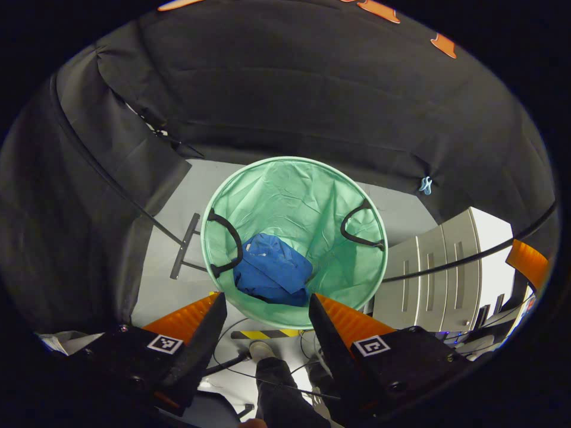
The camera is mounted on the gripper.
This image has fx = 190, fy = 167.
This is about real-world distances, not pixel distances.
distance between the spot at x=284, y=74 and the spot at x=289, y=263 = 743 mm.
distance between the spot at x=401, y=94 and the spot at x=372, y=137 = 290 mm.
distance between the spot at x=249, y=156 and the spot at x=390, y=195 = 841 mm.
